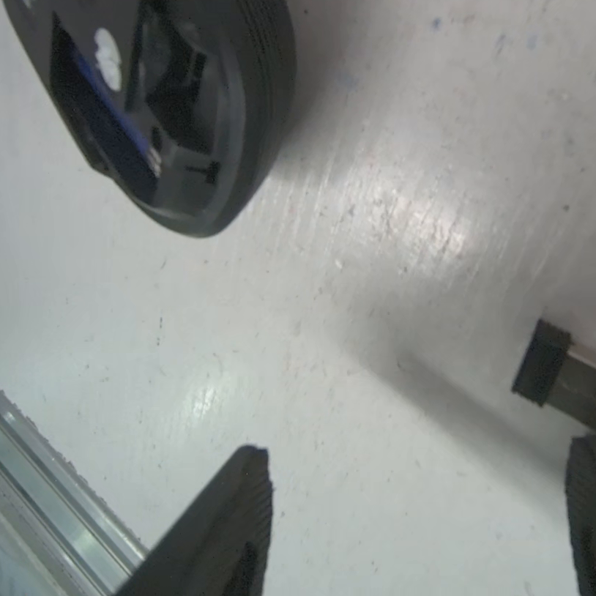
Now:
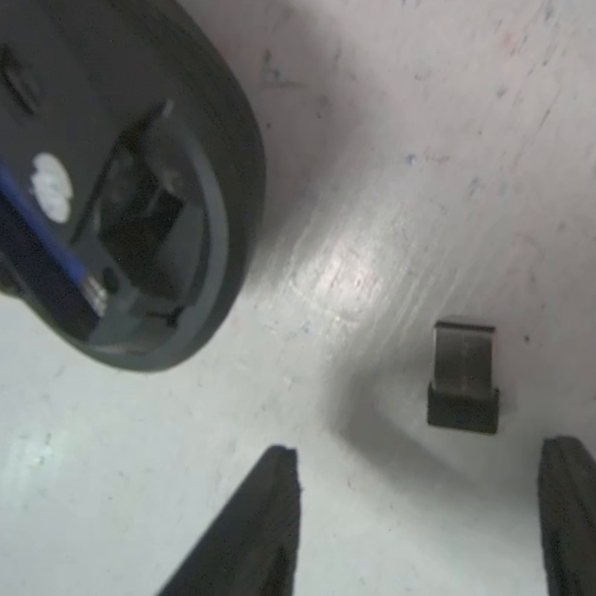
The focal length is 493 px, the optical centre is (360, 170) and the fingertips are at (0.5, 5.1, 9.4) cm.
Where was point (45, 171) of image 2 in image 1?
[103, 46]
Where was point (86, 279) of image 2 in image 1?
[148, 149]
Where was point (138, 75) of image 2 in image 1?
out of view
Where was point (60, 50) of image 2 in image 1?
out of view
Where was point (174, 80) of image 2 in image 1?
out of view
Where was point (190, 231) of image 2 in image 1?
[212, 83]
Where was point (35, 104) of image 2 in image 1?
out of view
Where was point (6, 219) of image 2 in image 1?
[96, 110]
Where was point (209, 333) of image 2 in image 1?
[246, 194]
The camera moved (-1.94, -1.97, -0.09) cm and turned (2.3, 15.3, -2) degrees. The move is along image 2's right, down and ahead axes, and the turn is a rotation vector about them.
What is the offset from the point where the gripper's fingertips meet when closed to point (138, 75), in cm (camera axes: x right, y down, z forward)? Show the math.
Same point in image 1: out of view, so can't triangulate
Depth by eye ≈ 7.7 cm
Right of the camera = (x - centre x) · depth / focal length = (138 - 360) · 7.7 / 493 = -3.5 cm
Down from the camera = (y - centre y) · depth / focal length = (75 - 170) · 7.7 / 493 = -1.5 cm
Offset = (right, down, depth) - fingertips = (-3.5, -1.5, 7.7) - (0.5, 5.1, 9.4) = (-4.0, -6.6, -1.7) cm
If I closed now, would that point be between the fingertips? no
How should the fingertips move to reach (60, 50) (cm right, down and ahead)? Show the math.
Same point in image 1: out of view, so can't triangulate
Depth by eye ≈ 7.6 cm
Right of the camera ≈ -4.7 cm
Down from the camera ≈ -1.7 cm
Offset = (right, down, depth) - fingertips = (-4.7, -1.7, 7.6) - (0.5, 5.1, 9.4) = (-5.2, -6.8, -1.8) cm
If I closed now, would that point be between the fingertips? no
